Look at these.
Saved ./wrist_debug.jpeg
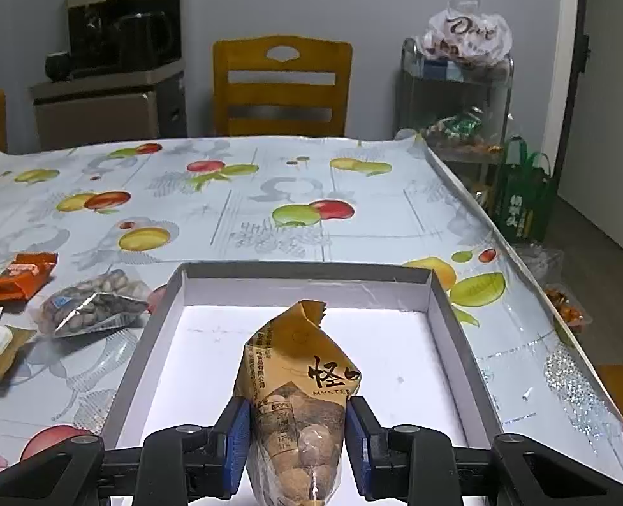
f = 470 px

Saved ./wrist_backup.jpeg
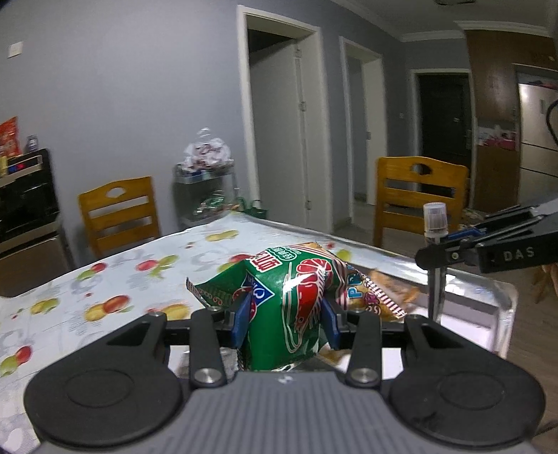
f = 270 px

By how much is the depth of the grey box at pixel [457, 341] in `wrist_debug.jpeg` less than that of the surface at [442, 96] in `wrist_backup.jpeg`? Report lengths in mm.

2713

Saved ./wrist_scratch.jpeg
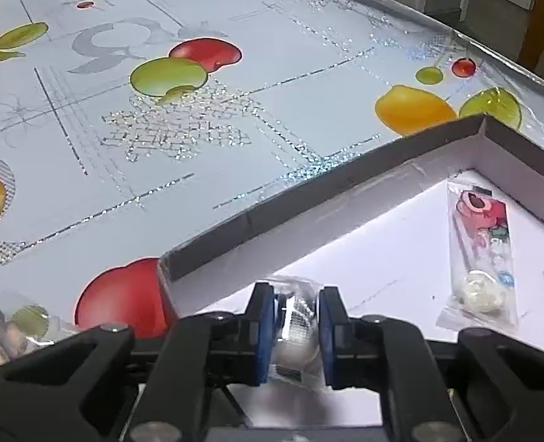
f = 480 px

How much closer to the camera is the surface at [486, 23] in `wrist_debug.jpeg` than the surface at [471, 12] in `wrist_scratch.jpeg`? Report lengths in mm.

1263

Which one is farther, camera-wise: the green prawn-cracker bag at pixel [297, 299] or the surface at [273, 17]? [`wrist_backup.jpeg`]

surface at [273, 17]

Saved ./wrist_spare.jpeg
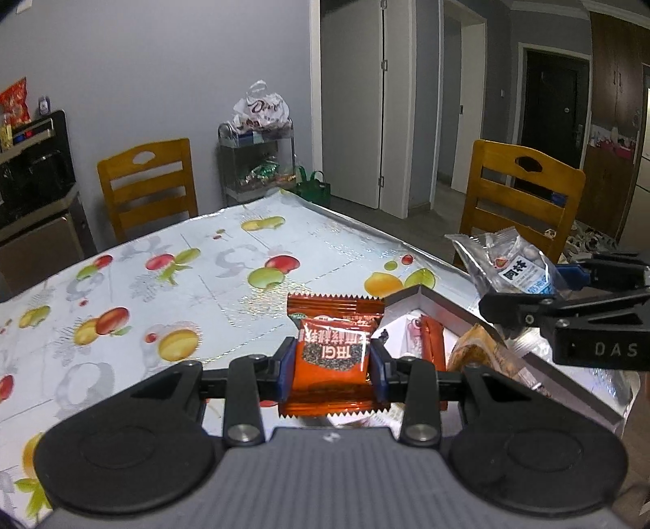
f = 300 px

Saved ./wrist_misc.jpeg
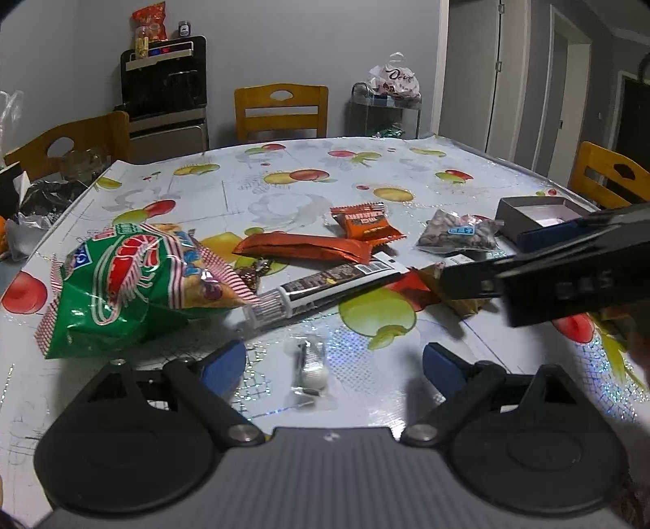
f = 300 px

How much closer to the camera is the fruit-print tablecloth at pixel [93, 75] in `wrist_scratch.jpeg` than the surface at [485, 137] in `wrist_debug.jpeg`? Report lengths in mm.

1148

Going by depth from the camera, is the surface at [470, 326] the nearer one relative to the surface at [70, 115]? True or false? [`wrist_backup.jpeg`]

True.

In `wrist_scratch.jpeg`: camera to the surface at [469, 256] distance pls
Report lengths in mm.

207

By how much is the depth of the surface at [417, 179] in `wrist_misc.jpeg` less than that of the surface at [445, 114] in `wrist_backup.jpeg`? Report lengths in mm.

2597

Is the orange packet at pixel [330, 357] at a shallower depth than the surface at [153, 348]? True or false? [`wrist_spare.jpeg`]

True.

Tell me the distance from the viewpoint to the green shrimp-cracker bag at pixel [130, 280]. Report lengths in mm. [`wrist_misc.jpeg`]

134

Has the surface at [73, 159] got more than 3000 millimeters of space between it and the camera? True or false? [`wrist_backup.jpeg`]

False.

